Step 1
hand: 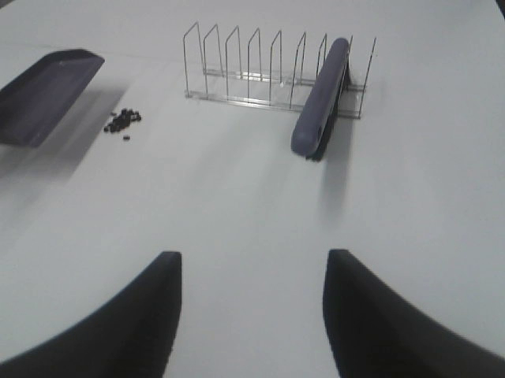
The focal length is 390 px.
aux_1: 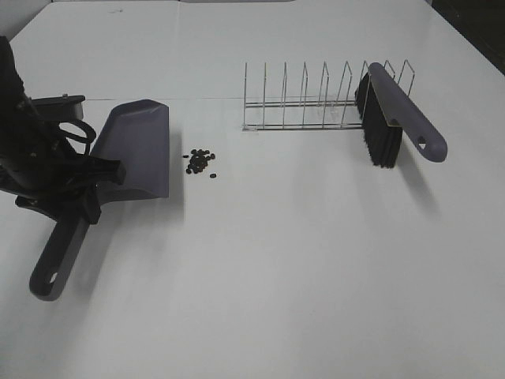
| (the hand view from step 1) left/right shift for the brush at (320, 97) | right: 0.086 m |
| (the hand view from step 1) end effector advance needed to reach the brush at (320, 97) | 0.357 m |
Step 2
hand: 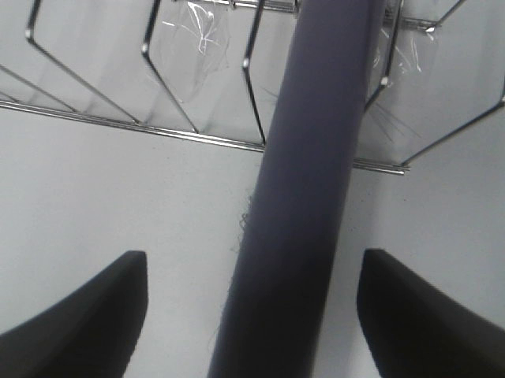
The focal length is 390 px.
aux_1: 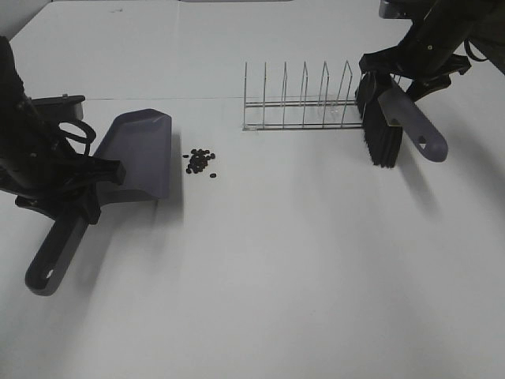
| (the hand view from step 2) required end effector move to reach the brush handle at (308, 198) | right: 0.017 m, up: 0.023 m, forward: 0.009 m |
